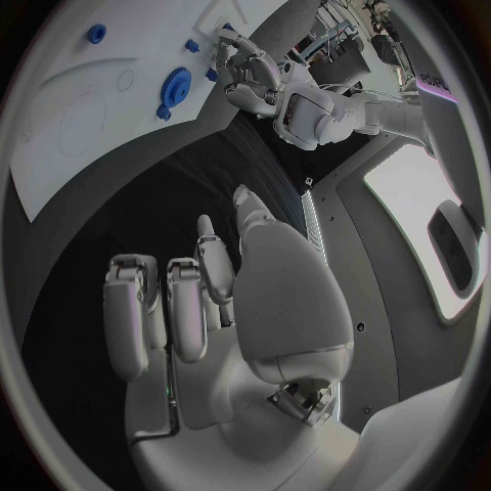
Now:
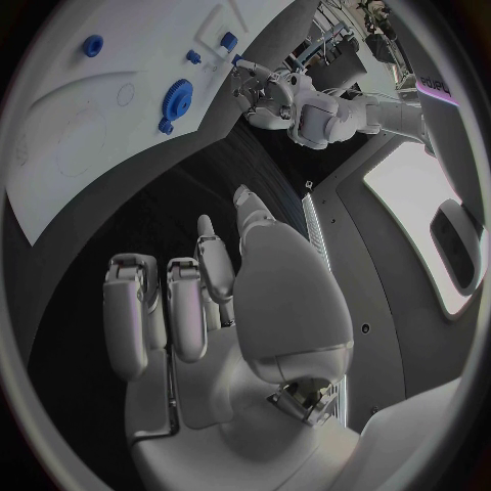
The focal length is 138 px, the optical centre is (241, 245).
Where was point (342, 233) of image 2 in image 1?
[340, 231]
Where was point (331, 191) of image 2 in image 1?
[331, 189]
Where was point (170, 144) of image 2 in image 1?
[168, 131]
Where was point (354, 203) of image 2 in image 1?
[353, 202]
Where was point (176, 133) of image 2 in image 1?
[174, 120]
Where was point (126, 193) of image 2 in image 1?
[123, 178]
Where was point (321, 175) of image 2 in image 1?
[321, 173]
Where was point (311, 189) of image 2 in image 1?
[311, 186]
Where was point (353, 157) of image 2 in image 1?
[354, 156]
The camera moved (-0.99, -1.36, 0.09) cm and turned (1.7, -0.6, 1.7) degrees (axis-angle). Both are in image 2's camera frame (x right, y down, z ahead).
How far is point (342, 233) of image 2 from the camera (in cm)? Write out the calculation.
Match in image 1: (340, 231)
Lens distortion: too large to triangulate
Depth ≈ 178.9 cm
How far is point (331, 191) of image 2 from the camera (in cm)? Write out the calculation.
Match in image 1: (331, 189)
Lens distortion: too large to triangulate
Depth ≈ 239.9 cm
